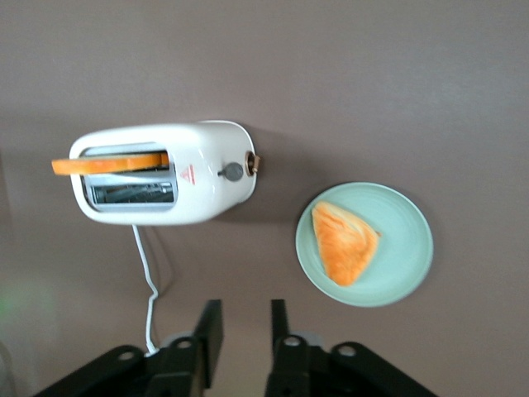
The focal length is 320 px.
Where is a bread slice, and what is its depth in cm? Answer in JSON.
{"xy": [348, 241], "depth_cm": 46.1}
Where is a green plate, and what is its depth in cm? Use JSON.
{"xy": [399, 266], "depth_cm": 48.9}
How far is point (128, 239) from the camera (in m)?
0.638
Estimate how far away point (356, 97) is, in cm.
46.1
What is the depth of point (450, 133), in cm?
43.7
